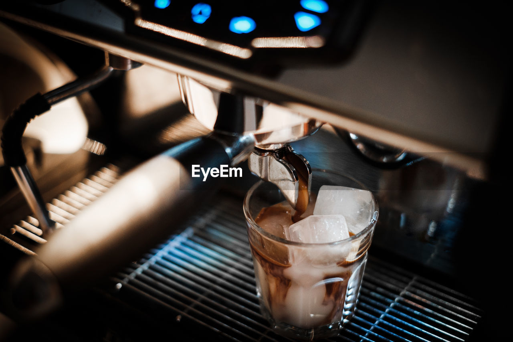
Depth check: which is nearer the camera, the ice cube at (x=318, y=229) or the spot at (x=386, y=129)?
spot at (x=386, y=129)
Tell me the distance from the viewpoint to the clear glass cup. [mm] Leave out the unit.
369
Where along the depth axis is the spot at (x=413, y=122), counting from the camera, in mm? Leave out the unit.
250
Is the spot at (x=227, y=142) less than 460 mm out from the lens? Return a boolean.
true
